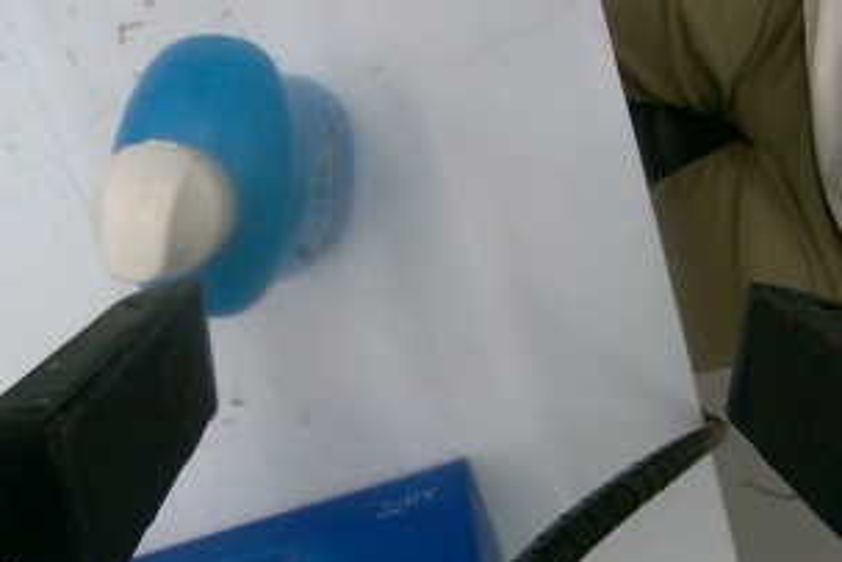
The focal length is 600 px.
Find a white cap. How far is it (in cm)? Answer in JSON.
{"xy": [164, 211], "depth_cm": 13.2}
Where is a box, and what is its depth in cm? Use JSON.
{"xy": [350, 544], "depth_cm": 30.3}
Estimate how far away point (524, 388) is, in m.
0.347
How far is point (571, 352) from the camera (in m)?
0.343
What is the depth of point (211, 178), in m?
0.141
